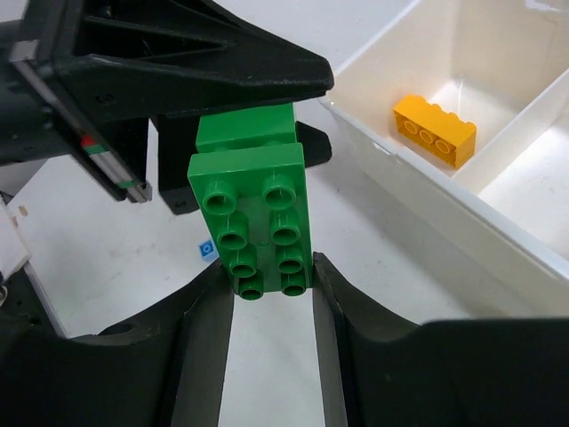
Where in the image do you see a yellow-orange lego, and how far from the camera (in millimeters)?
(434, 131), 259 millimeters

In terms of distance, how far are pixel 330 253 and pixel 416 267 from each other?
0.220 feet

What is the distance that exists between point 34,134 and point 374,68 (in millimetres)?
214

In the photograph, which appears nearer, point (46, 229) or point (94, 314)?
point (94, 314)

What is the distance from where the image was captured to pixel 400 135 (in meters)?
0.304

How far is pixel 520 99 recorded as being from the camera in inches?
10.77

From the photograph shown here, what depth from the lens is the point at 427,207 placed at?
0.233m

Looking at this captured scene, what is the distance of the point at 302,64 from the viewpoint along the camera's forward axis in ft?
0.381

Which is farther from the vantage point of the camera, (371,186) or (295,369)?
(371,186)

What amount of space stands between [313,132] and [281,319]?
0.173 metres

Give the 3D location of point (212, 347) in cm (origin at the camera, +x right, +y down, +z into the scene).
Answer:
(-2.0, 3.6, 9.7)

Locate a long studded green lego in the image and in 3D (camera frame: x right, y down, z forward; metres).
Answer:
(258, 213), at (-0.008, -0.001, 0.105)

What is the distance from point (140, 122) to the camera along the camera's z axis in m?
0.158

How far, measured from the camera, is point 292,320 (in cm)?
27.5

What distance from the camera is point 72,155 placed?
4.99 inches

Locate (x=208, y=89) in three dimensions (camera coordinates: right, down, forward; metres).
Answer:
(-0.024, -0.040, 0.109)

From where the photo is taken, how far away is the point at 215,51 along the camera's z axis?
0.118 m

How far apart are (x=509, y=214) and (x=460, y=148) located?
58 mm

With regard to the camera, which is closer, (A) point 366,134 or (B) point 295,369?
(A) point 366,134
